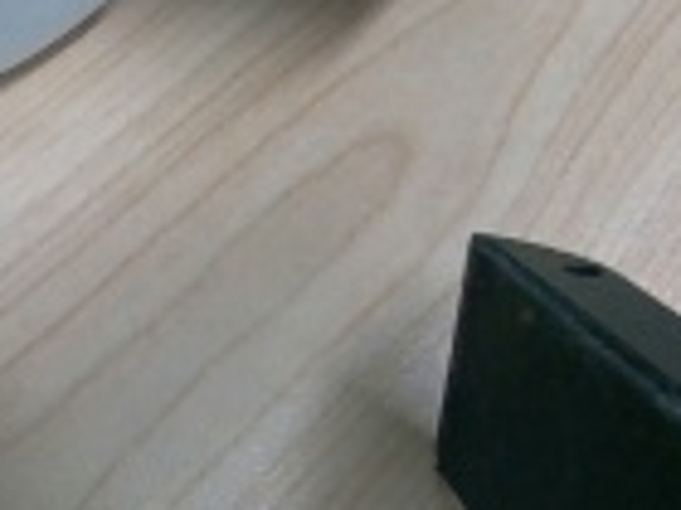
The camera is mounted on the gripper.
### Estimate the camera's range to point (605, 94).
142 mm

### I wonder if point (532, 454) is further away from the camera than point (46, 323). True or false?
false

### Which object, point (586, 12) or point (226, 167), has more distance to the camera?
point (586, 12)

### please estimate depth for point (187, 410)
107 mm

